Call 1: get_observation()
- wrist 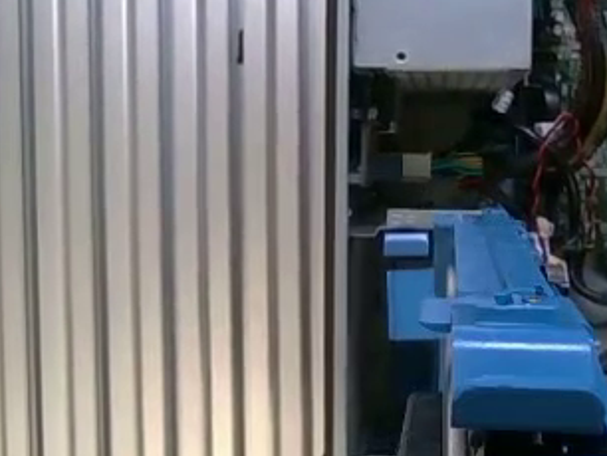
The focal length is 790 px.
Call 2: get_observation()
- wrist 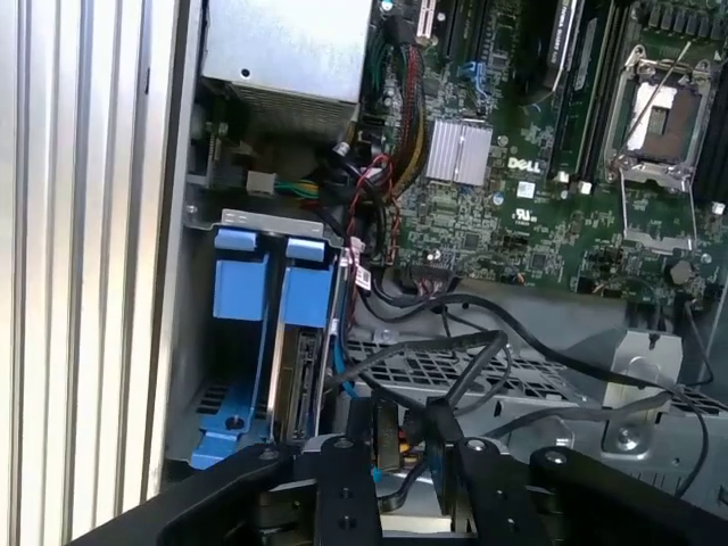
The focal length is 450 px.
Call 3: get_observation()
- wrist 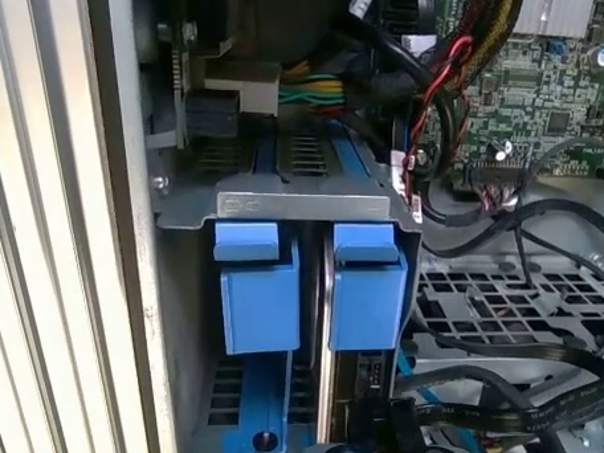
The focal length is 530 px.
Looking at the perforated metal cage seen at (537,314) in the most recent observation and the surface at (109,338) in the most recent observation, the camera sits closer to the surface at (109,338) in the most recent observation.
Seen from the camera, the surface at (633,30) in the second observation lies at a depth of 34 cm.
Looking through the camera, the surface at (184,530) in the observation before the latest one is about 8 cm away.
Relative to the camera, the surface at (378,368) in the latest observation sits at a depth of 16 cm.
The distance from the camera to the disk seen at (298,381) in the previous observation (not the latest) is 21 cm.
